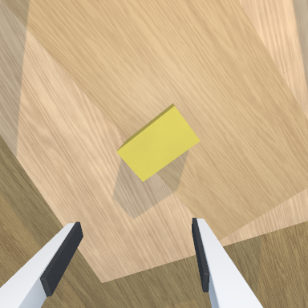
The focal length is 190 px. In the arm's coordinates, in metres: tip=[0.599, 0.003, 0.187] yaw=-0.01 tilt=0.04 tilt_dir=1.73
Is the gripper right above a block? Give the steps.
Block: pixel (158, 143)
Where the gripper would land: (154, 147)
Gap right in the picture ≈ 0.006 m
Gap up in the picture ≈ 0.005 m
Picture right, in the arm's axes = (cos(yaw), sin(yaw)) = (cos(-0.01), sin(-0.01)) = (1.000, -0.010)
Picture up, in the arm's axes = (-sin(yaw), cos(yaw)) = (0.010, 1.000)
Move = gap right · picture right + gap up · picture up = 0.006 · (1.000, -0.010) + 0.005 · (0.010, 1.000) = (0.006, 0.005) m
Goal = tip + move = (0.599, 0.003) + (0.006, 0.005) = (0.605, 0.008) m
Distance to move = √(0.006² + 0.005²) = 0.008 m
Lined up (within 0.02 m)? 0.008 < 0.02, so yes
